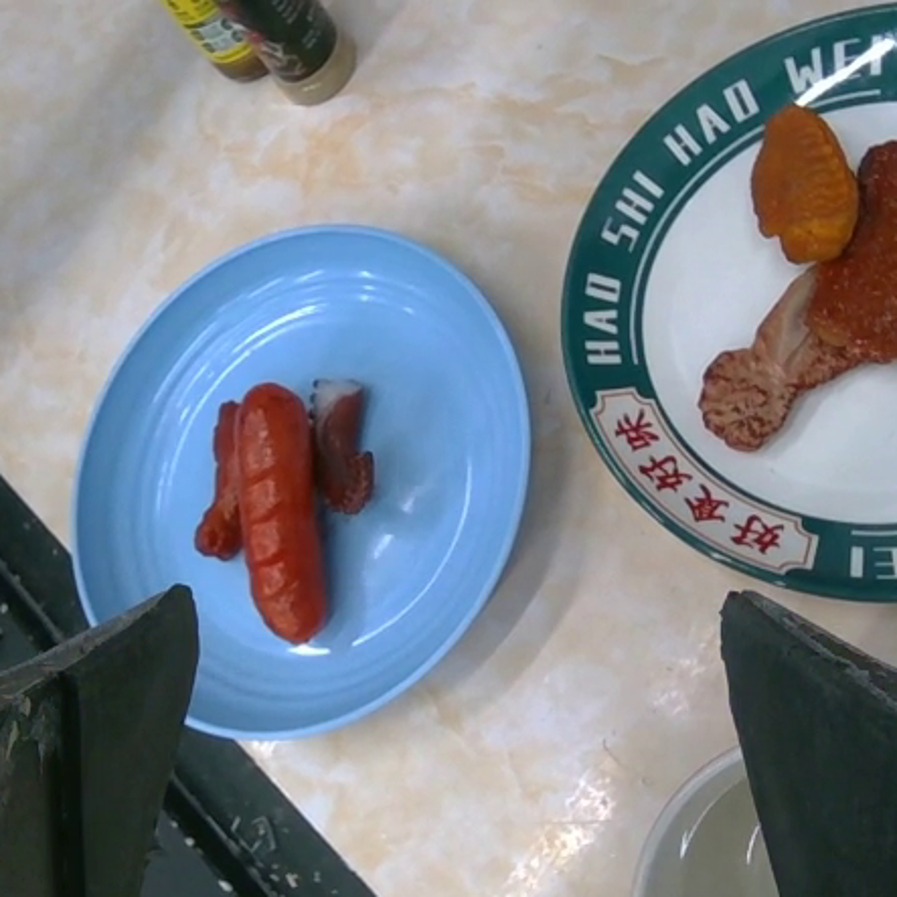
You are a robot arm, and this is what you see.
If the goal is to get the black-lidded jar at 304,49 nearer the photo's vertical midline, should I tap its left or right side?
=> left
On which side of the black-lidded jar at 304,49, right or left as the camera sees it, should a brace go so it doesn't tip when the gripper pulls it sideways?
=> right
